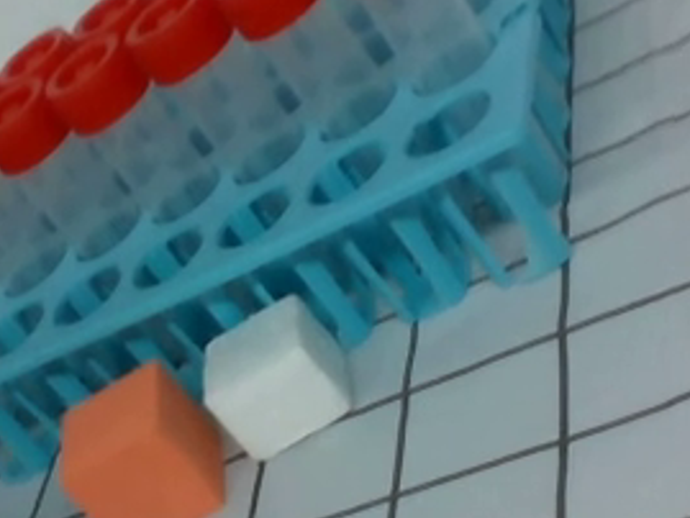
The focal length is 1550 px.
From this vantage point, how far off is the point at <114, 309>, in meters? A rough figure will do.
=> 0.45
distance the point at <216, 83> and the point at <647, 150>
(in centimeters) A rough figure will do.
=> 12
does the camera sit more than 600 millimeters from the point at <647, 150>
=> No
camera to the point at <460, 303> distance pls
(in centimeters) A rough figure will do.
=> 44
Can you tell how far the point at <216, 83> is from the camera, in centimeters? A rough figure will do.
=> 44
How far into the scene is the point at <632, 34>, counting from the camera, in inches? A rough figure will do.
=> 19
